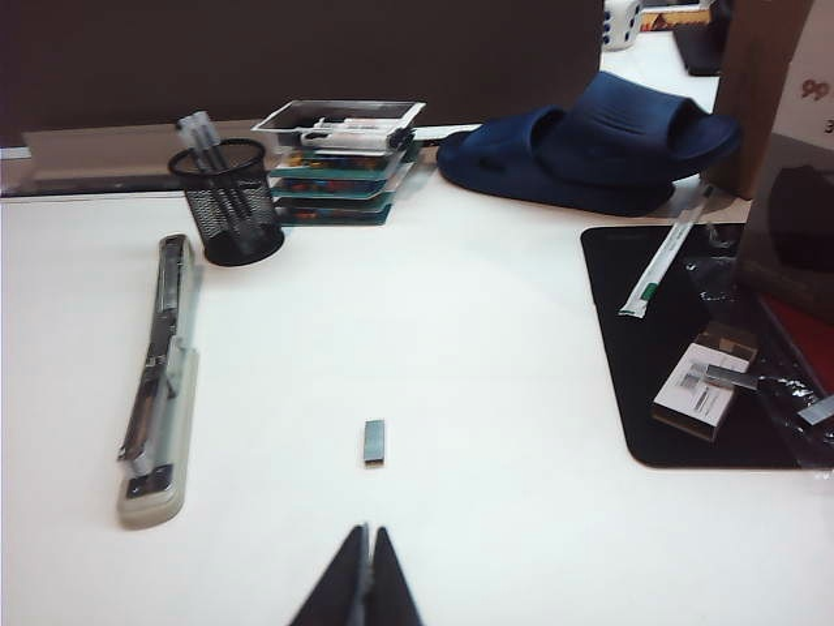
1. To close the horizontal gap between the stapler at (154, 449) and the gripper by moving only the gripper, should it be shifted right or left?
left
2. I want to add a text label beside the stapler on its side away from the gripper. Should it go to the right or left of the stapler?
left
